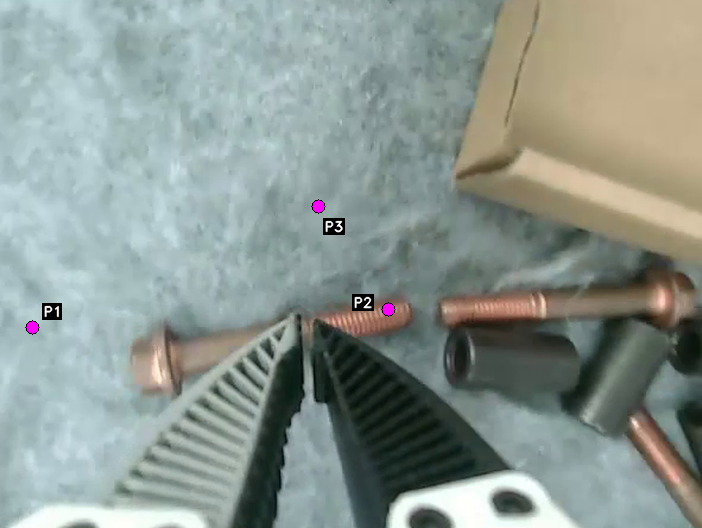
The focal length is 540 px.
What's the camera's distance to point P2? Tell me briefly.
Close to 14.9 centimetres.
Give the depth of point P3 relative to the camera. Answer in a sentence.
That's 14.9 centimetres.
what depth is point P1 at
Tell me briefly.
Approximately 14.1 centimetres.
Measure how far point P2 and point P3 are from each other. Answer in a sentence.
It's about 3.5 centimetres.
